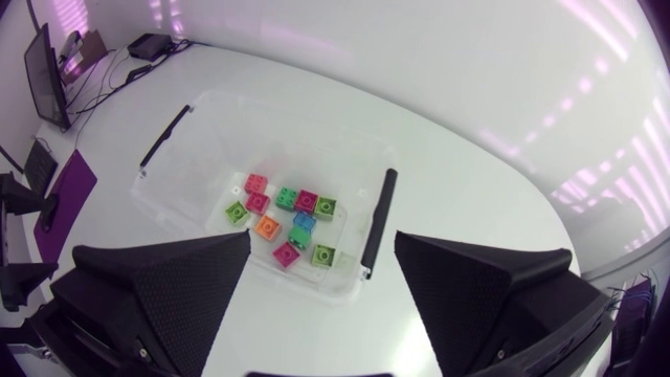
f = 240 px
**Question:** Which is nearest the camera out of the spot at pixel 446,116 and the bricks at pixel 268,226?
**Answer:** I'd say the bricks at pixel 268,226.

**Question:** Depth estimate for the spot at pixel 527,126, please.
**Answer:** I'd say 40.0cm.

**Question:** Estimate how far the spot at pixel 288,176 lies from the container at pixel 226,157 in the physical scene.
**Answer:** Around 12.1cm.

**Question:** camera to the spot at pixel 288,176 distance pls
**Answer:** Somewhere near 38.6cm.

